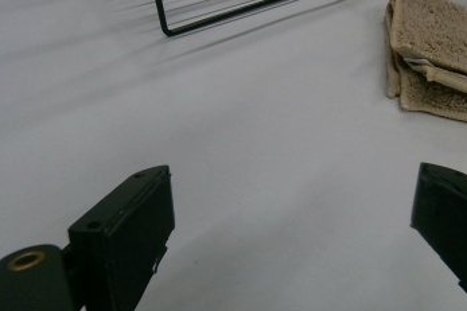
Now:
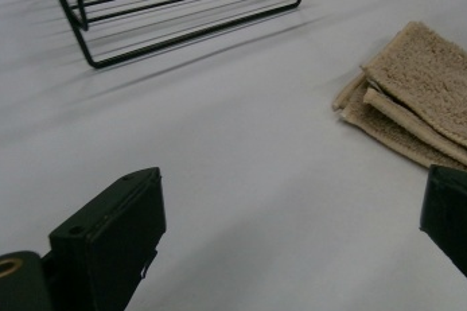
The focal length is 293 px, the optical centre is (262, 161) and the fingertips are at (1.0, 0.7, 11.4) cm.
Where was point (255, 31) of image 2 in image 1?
[308, 3]
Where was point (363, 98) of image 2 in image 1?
[425, 77]
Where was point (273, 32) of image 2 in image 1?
[324, 4]
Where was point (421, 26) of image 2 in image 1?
out of view
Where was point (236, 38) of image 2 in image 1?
[290, 9]
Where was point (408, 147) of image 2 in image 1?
out of view
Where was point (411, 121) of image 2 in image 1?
out of view
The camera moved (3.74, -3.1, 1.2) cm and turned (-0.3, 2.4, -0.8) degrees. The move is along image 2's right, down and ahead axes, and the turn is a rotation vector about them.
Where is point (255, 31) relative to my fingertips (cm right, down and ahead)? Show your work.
Match in image 1: (308, 3)
Lens distortion: small
With the camera's turn undone = (308, 3) rotated by (0.3, -2.4, 0.8) degrees = (298, 3)
Shift in x = 298 - 255 = 43 px
Pixels from centre = 298 - 262 = 36 px
Depth = (focal length * move right - pixels from centre * move ahead) / shift = (293 * 3.74 - 36 * 1.2) / 43 = (1095.82 - 43.2) / 43 = 1052.62 / 43 = 24.5 cm
Right of the camera = (x - centre x) * depth / focal length = (255 - 262) * 24.5 / 293 = -0.6 cm
Down from the camera = (y - centre y) * depth / focal length = (31 - 161) * 24.5 / 293 = -10.9 cm
From the fingertips = (right, down, depth) - fingertips = (-0.6, -10.9, 24.5) - (1.0, 0.7, 11.4) = (-1.6, -11.6, 13.1) cm
Would closing now pinch that exact spot? no
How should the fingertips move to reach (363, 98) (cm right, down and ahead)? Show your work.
Match in image 1: (425, 77)
Lens distortion: small
With the camera's turn undone = (425, 77) rotated by (0.3, -2.4, 0.8) degrees = (411, 79)
Shift in x = 411 - 363 = 48 px
Pixels from centre = 411 - 262 = 149 px
Depth = (focal length * move right - pixels from centre * move ahead) / shift = (293 * 3.74 - 149 * 1.2) / 48 = (1095.82 - 178.8) / 48 = 917.02 / 48 = 19.1 cm
Right of the camera = (x - centre x) * depth / focal length = (363 - 262) * 19.1 / 293 = 6.6 cm
Down from the camera = (y - centre y) * depth / focal length = (98 - 161) * 19.1 / 293 = -4.1 cm
From the fingertips = (right, down, depth) - fingertips = (6.6, -4.1, 19.1) - (1.0, 0.7, 11.4) = (5.6, -4.8, 7.7) cm
Would closing now pinch that exact spot? no
